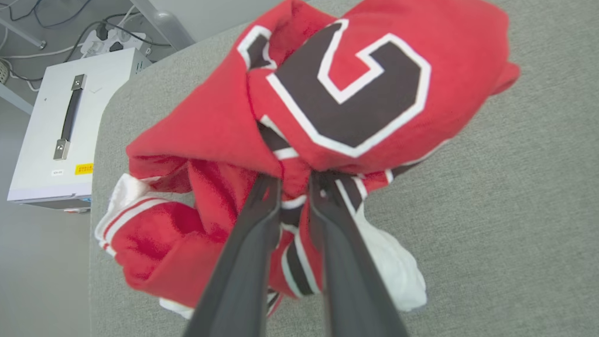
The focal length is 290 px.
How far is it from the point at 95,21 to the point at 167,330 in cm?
100.0

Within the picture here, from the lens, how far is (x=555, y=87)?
22.1cm

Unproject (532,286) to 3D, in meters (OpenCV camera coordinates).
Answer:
(0.151, 0.077, 0.194)

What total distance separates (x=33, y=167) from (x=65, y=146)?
3.40 inches

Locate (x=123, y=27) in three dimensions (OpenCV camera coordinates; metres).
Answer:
(-0.564, -0.453, 0.842)

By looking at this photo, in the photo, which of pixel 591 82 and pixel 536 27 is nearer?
pixel 591 82

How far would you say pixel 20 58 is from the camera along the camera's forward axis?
91.3cm

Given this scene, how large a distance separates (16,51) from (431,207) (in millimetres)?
1414

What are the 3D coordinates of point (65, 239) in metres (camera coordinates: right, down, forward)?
(-0.601, 0.184, 0.699)

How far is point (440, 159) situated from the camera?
0.221 meters

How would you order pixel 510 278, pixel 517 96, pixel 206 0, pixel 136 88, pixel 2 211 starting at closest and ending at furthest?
pixel 510 278
pixel 517 96
pixel 136 88
pixel 206 0
pixel 2 211

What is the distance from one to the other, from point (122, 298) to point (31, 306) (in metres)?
0.695

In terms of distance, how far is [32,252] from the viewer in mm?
706

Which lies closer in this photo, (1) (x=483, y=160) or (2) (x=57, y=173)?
(1) (x=483, y=160)

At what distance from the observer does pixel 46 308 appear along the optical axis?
661 millimetres

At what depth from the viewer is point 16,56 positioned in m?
0.916

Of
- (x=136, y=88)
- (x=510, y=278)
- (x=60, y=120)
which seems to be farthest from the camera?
(x=60, y=120)

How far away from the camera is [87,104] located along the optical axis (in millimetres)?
570

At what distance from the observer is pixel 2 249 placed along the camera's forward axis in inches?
28.60

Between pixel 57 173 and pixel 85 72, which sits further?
pixel 85 72

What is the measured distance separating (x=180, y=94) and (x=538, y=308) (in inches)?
13.64

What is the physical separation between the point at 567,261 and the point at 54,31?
1.419 m

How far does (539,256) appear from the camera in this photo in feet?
0.644
